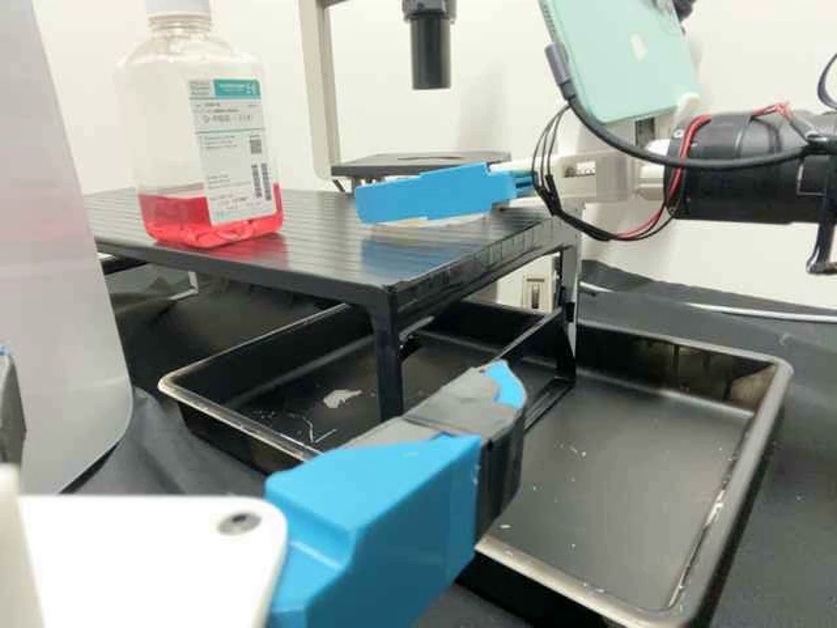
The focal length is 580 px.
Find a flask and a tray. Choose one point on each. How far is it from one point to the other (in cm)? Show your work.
Flask: at (202, 130), depth ≈ 35.6 cm
Tray: at (653, 457), depth ≈ 38.5 cm
Difference in the image plane ≈ 35.0 cm
Depth difference = 38.5 − 35.6 = 2.9 cm
Straight-line distance = √(difference in the image plane² + depth difference²) = √(35.0² + 2.9²) = 35.1 cm
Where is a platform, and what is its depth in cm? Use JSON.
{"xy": [315, 242], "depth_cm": 37.0}
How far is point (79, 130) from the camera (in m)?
1.011
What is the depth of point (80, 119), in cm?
100.7
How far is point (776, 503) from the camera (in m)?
0.342
